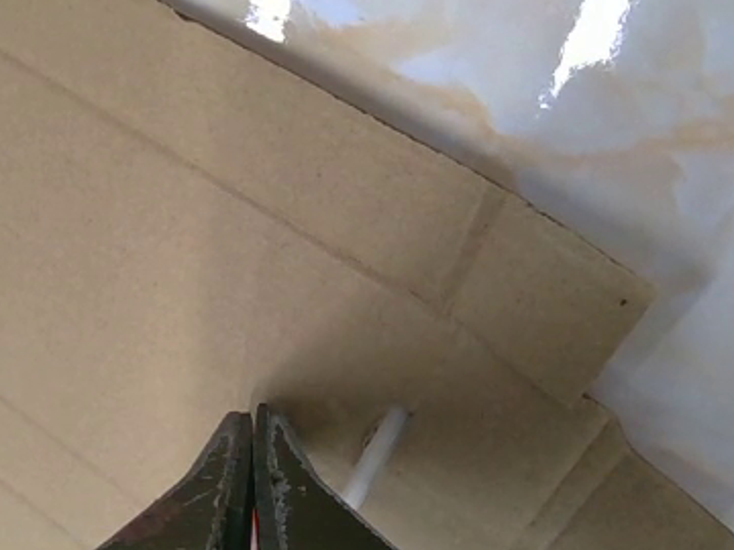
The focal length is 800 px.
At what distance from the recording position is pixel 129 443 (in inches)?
6.61

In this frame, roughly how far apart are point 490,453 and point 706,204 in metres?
0.05

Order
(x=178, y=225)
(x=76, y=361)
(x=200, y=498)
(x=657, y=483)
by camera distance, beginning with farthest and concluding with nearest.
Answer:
(x=76, y=361) → (x=178, y=225) → (x=657, y=483) → (x=200, y=498)

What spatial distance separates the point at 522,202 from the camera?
0.12 meters

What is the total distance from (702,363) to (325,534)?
0.06 m

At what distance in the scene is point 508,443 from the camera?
128 mm

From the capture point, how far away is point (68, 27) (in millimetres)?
138

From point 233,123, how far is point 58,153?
0.04 meters

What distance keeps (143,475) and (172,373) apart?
3.0 cm

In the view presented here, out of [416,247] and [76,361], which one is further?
[76,361]

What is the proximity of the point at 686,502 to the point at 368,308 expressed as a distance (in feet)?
0.18

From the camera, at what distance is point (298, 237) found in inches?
5.22

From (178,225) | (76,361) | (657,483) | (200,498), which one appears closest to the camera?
(200,498)

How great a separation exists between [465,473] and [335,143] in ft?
0.19

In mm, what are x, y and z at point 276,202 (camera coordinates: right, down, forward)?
(-15, -12, 132)

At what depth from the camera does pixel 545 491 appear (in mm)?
128

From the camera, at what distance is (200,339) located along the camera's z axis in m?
0.15

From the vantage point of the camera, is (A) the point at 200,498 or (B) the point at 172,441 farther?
(B) the point at 172,441

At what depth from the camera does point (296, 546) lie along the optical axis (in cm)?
8.3

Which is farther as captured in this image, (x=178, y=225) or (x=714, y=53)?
(x=178, y=225)

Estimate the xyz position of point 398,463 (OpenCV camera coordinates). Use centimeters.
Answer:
(0.5, 3.3, 13.8)

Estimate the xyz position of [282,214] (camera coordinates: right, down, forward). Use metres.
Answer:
(-0.014, -0.010, 0.132)

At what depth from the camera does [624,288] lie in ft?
0.37
